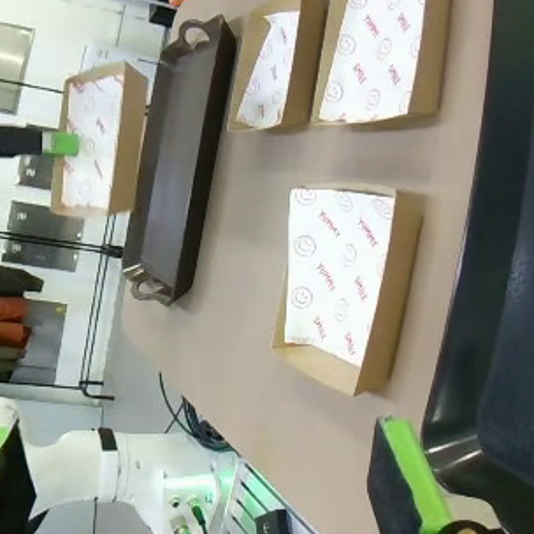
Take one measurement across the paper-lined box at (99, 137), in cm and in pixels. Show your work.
Real span ~ 15.2 cm
Edges: (90, 216), (108, 65)
Span in the image = sqrt((108 - 90)**2 + (216 - 65)**2) = 152 px
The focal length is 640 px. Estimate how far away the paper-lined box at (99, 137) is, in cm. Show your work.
Depth = focal length * real span / span in the image = 640 * 15.2 / 152 = 64.0 cm
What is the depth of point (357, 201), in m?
0.470
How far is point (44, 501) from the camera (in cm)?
88.5
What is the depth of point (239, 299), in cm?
67.9
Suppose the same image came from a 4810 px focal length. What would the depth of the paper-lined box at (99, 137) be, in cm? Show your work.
Depth = focal length * real span / span in the image = 4810 * 15.2 / 152 = 481.0 cm
